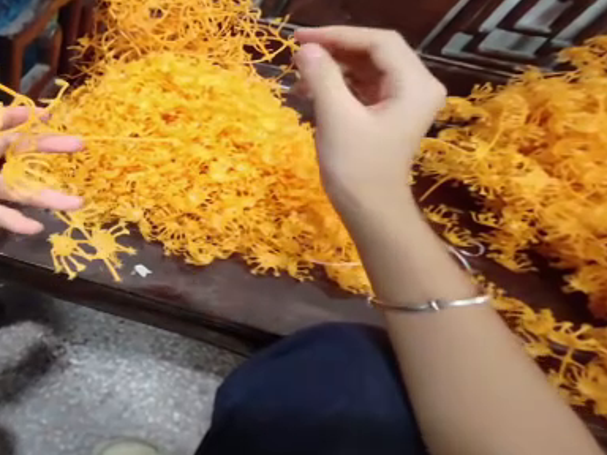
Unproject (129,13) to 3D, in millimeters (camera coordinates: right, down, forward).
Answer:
(-156, -282, 453)

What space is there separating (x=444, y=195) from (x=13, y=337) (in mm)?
551

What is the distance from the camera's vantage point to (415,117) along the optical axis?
0.891 ft

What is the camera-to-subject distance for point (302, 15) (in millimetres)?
654

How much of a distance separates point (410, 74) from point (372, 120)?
1.30 inches

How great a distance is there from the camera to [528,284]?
0.577 m

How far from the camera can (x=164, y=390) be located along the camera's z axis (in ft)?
2.204

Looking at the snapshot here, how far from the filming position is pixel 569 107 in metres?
0.562

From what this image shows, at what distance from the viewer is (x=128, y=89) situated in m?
0.397

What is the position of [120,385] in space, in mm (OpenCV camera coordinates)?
(-223, 271, 644)

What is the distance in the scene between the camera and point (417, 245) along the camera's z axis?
0.292 meters

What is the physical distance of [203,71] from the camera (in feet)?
1.457

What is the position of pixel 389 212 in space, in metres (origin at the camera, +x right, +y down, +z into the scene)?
(0.038, -0.011, 0.287)

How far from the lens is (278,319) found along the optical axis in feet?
1.403
